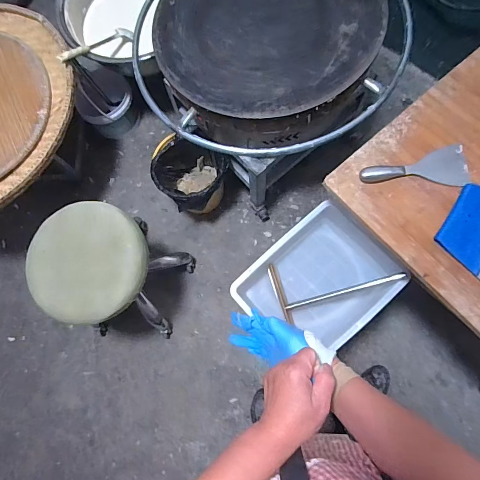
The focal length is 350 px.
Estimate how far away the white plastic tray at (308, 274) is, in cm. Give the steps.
Opposite edges: (246, 313), (346, 213)
True size ≈ 36.7 cm
Size in pixels = √((346 − 246)² + (313 − 213)²) = 141 px
Depth = focal length × true size ÷ size in pixels = 350 × 36.7 ÷ 141 = 91.1 cm
